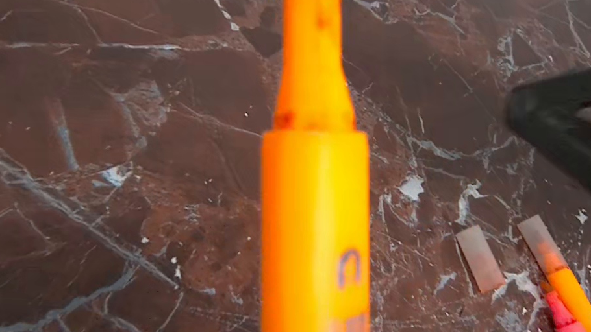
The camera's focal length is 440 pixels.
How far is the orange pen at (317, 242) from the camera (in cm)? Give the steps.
Actual span ≈ 1.5 cm
Edges: (262, 242), (368, 242)
Span in the image = 368 − 262 = 106 px
Distance = focal length × actual span ÷ span in the image = 440 × 1.5 ÷ 106 = 6.2 cm
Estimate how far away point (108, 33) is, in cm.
24.1
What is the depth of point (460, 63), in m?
0.365
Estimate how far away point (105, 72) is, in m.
0.229
